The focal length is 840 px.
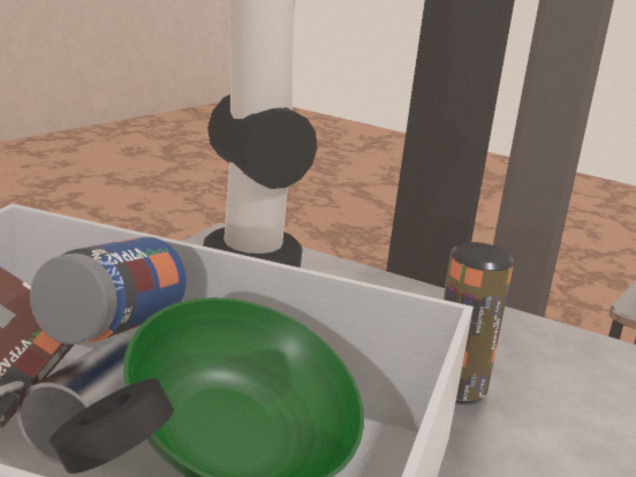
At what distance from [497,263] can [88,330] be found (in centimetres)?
32.2

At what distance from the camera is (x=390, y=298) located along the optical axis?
2.129 feet

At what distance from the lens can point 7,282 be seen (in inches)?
24.75

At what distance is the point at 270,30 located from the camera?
0.811 meters

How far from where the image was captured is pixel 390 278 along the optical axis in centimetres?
96.3

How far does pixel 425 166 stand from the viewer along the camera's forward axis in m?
1.782

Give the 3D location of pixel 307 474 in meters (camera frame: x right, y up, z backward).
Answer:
(-0.007, -0.158, -0.571)

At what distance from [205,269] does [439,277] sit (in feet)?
3.966

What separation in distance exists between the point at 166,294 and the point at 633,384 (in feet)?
1.483

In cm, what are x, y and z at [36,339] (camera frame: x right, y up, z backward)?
(-20.0, -7.1, -61.3)

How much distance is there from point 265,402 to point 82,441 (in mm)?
195

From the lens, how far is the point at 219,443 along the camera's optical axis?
0.586 m

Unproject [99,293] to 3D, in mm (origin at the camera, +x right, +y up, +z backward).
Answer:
(-143, -36, -562)

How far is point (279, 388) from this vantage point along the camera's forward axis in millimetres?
637

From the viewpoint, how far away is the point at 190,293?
0.703 m

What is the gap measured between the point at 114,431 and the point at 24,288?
0.214 m

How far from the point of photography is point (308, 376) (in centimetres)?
63.7
